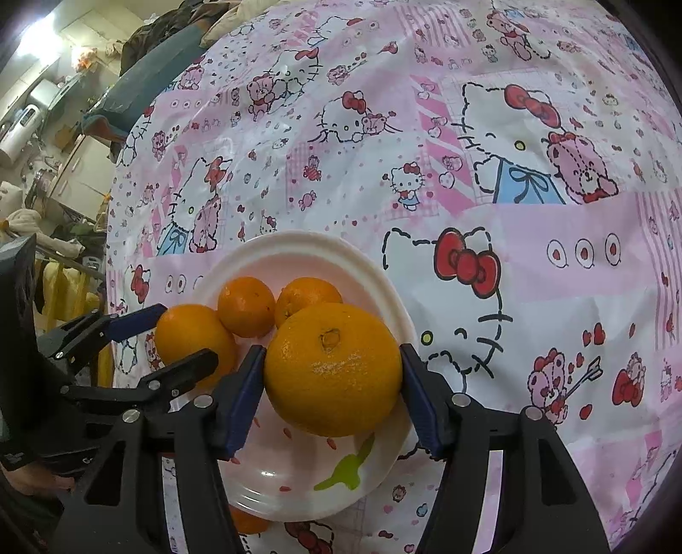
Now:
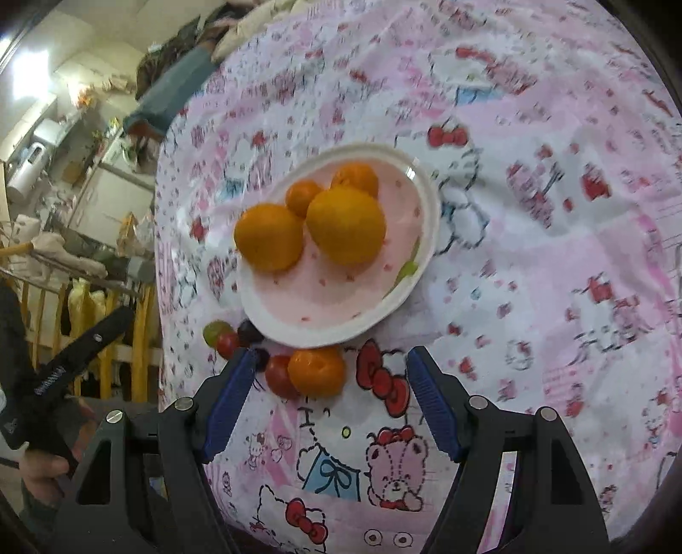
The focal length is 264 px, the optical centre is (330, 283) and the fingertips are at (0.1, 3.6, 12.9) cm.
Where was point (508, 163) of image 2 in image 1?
[542, 349]
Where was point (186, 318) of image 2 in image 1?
[127, 387]
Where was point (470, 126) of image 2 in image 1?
[507, 257]
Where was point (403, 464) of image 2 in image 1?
out of view
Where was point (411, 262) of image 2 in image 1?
[357, 465]
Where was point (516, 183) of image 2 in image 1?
[540, 382]
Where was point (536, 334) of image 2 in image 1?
out of view
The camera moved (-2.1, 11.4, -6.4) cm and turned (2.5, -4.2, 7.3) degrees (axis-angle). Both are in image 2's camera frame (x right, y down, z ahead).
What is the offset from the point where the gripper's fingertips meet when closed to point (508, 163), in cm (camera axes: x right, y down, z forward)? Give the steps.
In image 1: (542, 349)
Lens distortion: too large to triangulate
Depth by eye ≈ 15.1 cm
Right of the camera ≈ 13.6 cm
Down from the camera ≈ -9.2 cm
From the fingertips = (right, down, depth) - fingertips = (13.6, -9.2, 15.1) - (0.1, 3.6, 12.9) = (13.5, -12.8, 2.2) cm
Between the fingers? no
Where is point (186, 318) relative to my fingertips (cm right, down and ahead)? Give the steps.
In image 1: (127, 387)
Lens distortion: too large to triangulate
Depth by eye ≈ 29.4 cm
Right of the camera ≈ -18.1 cm
Down from the camera ≈ 4.4 cm
From the fingertips = (right, down, depth) - fingertips = (-18.1, 4.4, 29.4) - (0.1, 3.6, 12.9) = (-18.2, 0.8, 16.5) cm
Between the fingers? no
